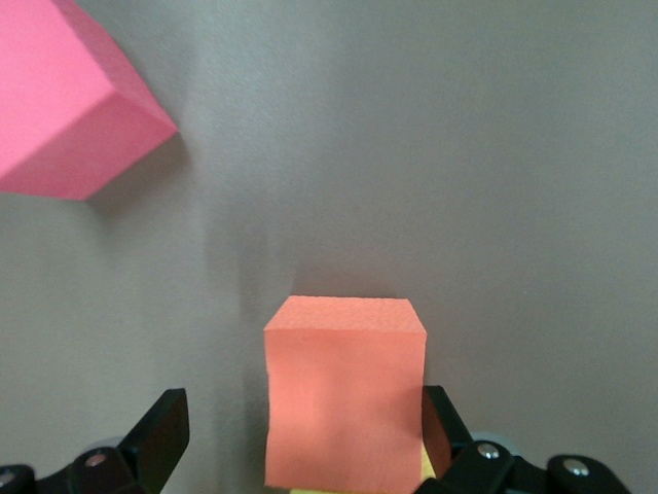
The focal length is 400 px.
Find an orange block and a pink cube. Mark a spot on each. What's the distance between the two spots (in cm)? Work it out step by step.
Orange block: pixel (345, 357), depth ≈ 14.0 cm
Pink cube: pixel (80, 117), depth ≈ 14.2 cm
Offset across the image ≈ 12.8 cm
Depth offset = 14.2 - 14.0 = 0.2 cm
Total distance = √(offset across the image² + depth offset²) = √(12.8² + 0.2²) = 12.8 cm
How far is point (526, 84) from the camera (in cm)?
19.5
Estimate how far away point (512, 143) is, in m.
0.197
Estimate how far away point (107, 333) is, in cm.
20.3
